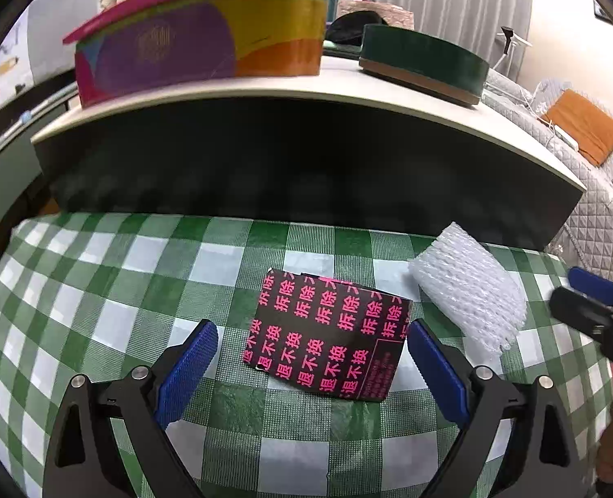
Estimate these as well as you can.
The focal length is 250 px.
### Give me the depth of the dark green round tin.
157 mm

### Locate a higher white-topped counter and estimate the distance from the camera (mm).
(354, 96), 120 mm

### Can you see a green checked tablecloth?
Yes

